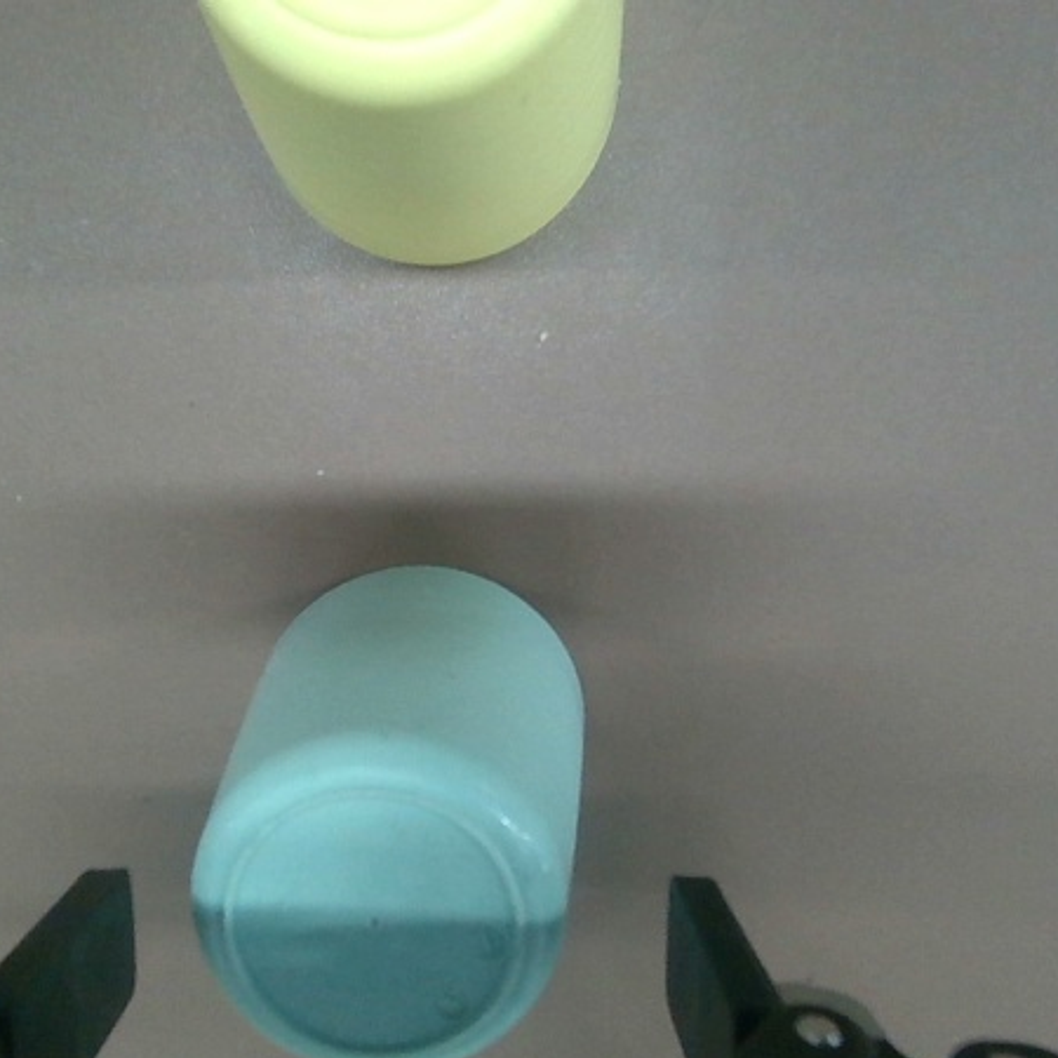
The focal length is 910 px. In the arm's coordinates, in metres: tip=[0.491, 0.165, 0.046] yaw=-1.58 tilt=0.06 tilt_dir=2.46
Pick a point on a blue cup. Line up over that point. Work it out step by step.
Blue cup: pixel (382, 871)
Going straight down, the gripper lands at: (409, 899)
Error right in the picture ≈ 0.000 m
Error up in the picture ≈ 0.021 m
Picture right, in the arm's axes = (cos(yaw), sin(yaw)) = (cos(-1.58), sin(-1.58)) = (-0.009, -1.000)
Picture up, in the arm's axes = (-sin(yaw), cos(yaw)) = (1.000, -0.009)
Move = error right × picture right + error up × picture up = 0.000 × (-0.009, -1.000) + 0.021 × (1.000, -0.009) = (0.021, 0.000) m
Target = tip + move = (0.491, 0.165) + (0.021, 0.000) = (0.512, 0.165) m
Distance to move = √(0.021² + 0.000²) = 0.021 m
Lined up before moving (within 0.02 m)? 0.021 ≥ 0.02, so no
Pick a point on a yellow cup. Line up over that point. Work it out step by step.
Yellow cup: pixel (433, 128)
Going straight down, the gripper lands at: (409, 899)
Error right in the picture ≈ 0.009 m
Error up in the picture ≈ 0.125 m
Picture right, in the arm's axes = (cos(yaw), sin(yaw)) = (cos(-1.58), sin(-1.58)) = (-0.009, -1.000)
Picture up, in the arm's axes = (-sin(yaw), cos(yaw)) = (1.000, -0.009)
Move = error right × picture right + error up × picture up = 0.009 × (-0.009, -1.000) + 0.125 × (1.000, -0.009) = (0.125, -0.010) m
Target = tip + move = (0.491, 0.165) + (0.125, -0.010) = (0.616, 0.155) m
Distance to move = √(0.125² + (-0.010)²) = 0.125 m
Lined up before moving (within 0.02 m)? 0.125 ≥ 0.02, so no
